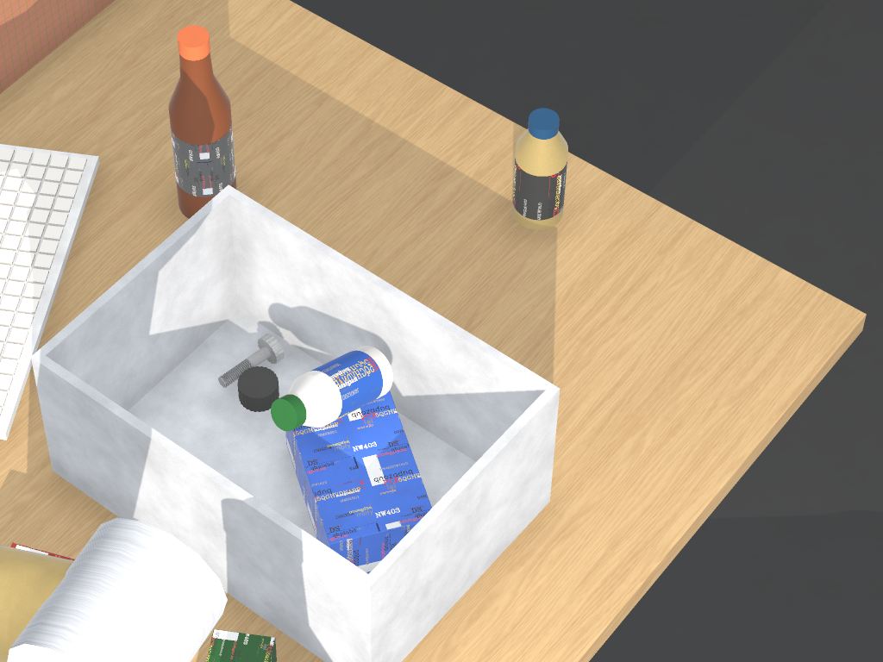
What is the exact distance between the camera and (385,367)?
2.147 metres

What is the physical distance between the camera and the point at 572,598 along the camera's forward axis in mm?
2126

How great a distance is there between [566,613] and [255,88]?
71.8 centimetres

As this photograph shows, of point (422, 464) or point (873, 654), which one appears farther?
point (873, 654)

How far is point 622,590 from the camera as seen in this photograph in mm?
2132

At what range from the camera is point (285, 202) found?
2420 mm

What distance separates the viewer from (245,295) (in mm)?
2298

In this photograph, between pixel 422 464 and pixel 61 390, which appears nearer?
pixel 61 390

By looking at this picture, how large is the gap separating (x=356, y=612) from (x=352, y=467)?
189 millimetres

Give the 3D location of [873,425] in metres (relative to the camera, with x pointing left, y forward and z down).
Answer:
(-0.576, 3.184, 0.126)

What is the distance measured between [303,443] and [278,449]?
8.2 centimetres

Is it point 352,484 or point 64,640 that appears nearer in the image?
point 64,640

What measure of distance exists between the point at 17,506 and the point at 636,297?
2.079 feet

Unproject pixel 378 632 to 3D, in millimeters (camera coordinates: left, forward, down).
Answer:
(53, 1997, 252)

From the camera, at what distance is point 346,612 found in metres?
1.989

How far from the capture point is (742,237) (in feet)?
11.125

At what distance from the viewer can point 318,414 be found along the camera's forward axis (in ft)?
6.841
